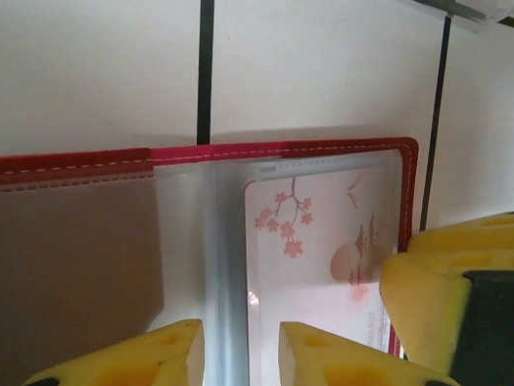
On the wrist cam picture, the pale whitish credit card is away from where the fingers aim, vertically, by 1 cm up.
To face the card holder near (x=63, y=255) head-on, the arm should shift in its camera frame up.
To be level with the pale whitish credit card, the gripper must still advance 3 cm.
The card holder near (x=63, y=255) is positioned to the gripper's left.
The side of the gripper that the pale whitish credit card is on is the right.
